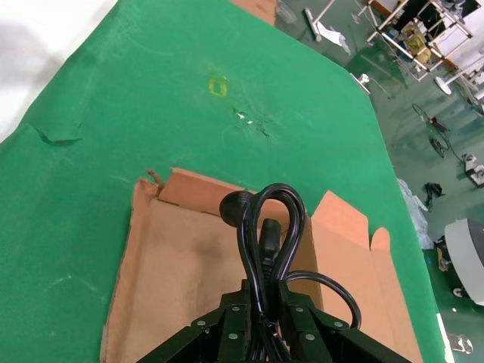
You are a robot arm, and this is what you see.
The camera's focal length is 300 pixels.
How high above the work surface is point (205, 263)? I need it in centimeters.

around 0.0 centimetres

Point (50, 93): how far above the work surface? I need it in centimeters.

around 1.8 centimetres

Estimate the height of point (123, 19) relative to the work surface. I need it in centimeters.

around 2.1 centimetres

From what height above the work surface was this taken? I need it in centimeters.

around 29.8 centimetres

